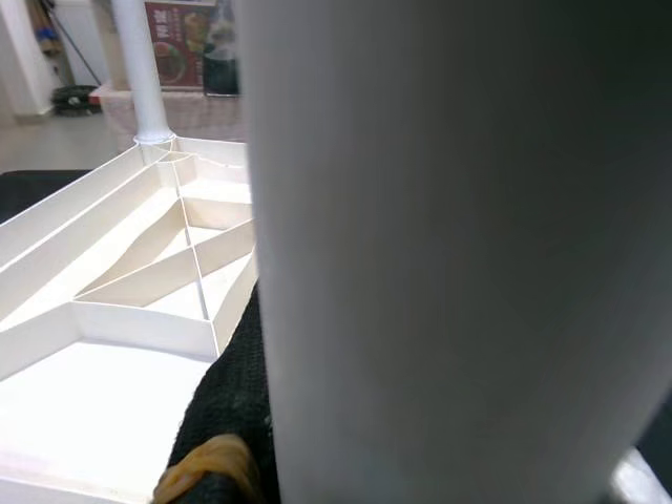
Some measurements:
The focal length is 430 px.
Q: how far apart the surface at (463, 467) and the leg seen at (452, 253)
A rough figure will do. Tell me briefly.
A: Best guess: 4 cm.
Q: Say the depth of the surface at (217, 278). A rough figure will do. Tell me briefly.
A: Roughly 32 cm.
Q: How far does the camera sit from the surface at (403, 143)? A rough figure will do. Tell me briefly.
A: About 5 cm.
